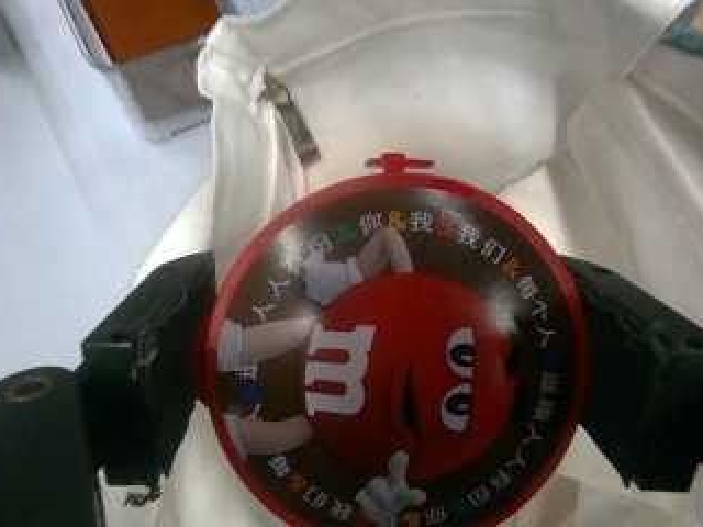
What is the depth value of the spot at x=543, y=275? (Unit: cm) A rough figure will do. Number only.
=> 8
Let me know the depth of the spot at x=475, y=367. (Unit: cm) A rough figure will do. Number only.
=> 8
Report the depth value at the spot at x=45, y=80. (Unit: cm) A rough figure will do. Number only.
=> 23
Tell me how far into the scene the spot at x=480, y=110 sits, measured from the camera. (Unit: cm) A rough figure will do. Number only.
=> 19
Which of the spot at x=348, y=348 or the spot at x=363, y=34 is the shorter distance from the camera?
=> spot at x=348, y=348
How much distance separates the camera from the spot at x=635, y=240? (Unit: cm) A rough figure will do. Number only.
=> 16
Between the spot at x=363, y=34 and the spot at x=475, y=367, what's the distance? (Unit: cm) A rough figure will do. Number only.
=> 13
